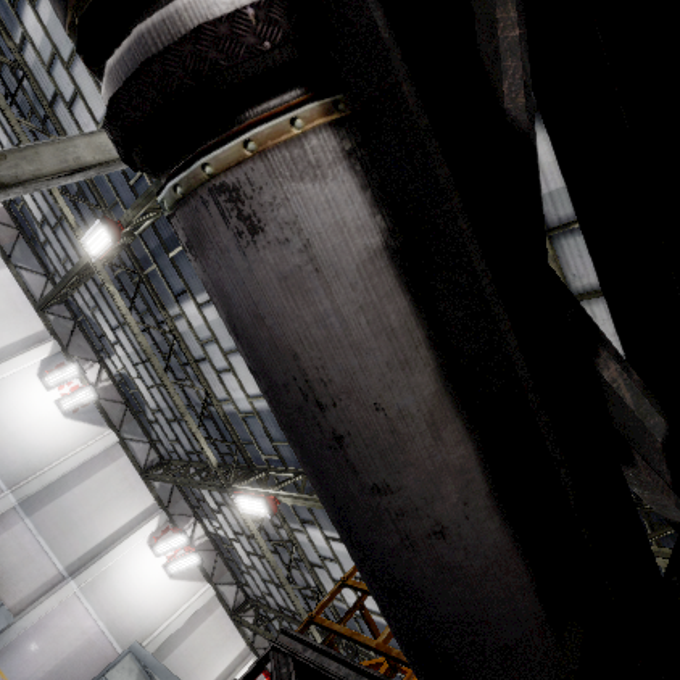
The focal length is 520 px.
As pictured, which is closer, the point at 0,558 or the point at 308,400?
the point at 308,400

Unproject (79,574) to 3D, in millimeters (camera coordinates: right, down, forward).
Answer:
(-9565, 8696, 19174)

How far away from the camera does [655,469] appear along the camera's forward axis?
117cm

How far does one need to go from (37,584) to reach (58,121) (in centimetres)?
1547

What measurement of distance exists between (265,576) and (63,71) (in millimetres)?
17992

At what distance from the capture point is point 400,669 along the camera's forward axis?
5566mm

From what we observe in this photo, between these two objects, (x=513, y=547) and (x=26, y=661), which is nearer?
(x=513, y=547)

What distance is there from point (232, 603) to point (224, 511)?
229 inches

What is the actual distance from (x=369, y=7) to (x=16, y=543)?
22.3 meters

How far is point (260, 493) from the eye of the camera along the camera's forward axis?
13.8 metres

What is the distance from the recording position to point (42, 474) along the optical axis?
62.2 ft

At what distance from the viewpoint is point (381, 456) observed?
0.91 meters

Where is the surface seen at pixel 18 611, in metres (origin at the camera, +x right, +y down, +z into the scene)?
(-11.12, 9.46, 18.07)

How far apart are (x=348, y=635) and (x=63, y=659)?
1937 centimetres

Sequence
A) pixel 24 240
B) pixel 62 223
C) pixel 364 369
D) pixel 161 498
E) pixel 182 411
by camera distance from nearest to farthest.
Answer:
pixel 364 369 → pixel 182 411 → pixel 62 223 → pixel 24 240 → pixel 161 498

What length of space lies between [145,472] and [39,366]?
5.70 metres

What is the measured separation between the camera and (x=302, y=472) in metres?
13.9

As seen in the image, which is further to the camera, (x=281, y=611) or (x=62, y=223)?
(x=281, y=611)

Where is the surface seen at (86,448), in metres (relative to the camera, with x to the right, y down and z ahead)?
(-9.63, 4.19, 19.97)

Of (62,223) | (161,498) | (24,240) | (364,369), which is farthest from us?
(161,498)

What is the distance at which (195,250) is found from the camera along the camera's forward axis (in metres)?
0.94

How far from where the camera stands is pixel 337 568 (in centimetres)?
1561

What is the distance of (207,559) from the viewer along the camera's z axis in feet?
73.6
